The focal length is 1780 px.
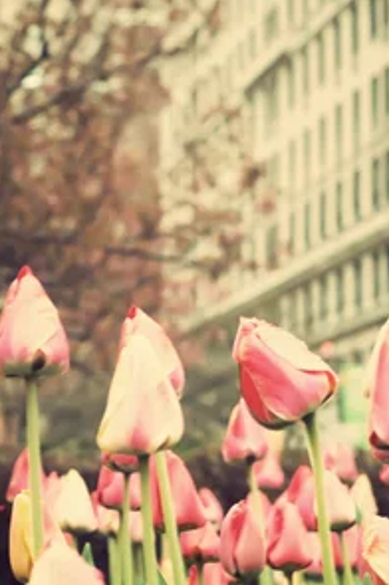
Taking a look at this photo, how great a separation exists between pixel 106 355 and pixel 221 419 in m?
7.82

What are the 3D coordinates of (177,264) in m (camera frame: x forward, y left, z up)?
(20.93, 0.20, 0.32)

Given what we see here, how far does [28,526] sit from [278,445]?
1618mm

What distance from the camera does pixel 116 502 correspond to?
3.48 metres

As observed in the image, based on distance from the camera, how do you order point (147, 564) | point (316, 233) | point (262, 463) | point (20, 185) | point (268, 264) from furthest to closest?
point (316, 233) → point (268, 264) → point (20, 185) → point (262, 463) → point (147, 564)

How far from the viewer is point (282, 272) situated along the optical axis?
73.7 m

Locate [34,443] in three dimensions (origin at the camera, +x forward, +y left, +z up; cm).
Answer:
(253, 23, -21)

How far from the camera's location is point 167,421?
7.63ft

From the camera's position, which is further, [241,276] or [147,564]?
[241,276]

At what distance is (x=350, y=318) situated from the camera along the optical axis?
211 feet

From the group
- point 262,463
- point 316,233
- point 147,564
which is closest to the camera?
point 147,564

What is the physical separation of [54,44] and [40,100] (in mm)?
1164

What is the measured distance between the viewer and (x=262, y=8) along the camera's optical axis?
77.7 m

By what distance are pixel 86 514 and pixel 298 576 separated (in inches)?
18.3

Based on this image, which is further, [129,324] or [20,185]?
[20,185]

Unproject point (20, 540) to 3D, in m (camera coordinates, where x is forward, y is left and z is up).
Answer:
(2.85, 0.28, -0.40)

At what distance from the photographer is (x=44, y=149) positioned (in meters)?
20.2

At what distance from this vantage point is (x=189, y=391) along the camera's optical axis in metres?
29.3

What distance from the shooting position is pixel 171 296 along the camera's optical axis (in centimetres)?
2915

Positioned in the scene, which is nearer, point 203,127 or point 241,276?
point 203,127

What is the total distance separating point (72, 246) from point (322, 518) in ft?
54.1

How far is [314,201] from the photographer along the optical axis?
7044 cm

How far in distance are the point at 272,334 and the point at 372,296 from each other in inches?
2389
